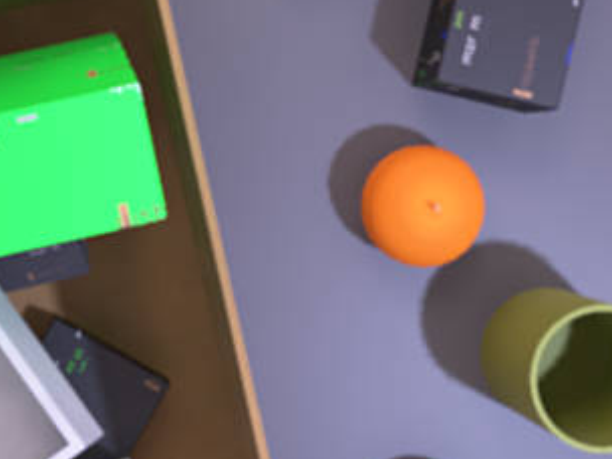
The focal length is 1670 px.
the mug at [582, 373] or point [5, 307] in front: point [5, 307]
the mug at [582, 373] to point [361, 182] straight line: 17.5 cm
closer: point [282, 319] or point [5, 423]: point [5, 423]
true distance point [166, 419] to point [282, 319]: 9.2 cm
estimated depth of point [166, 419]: 99.8 cm
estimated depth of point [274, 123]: 100.2 cm
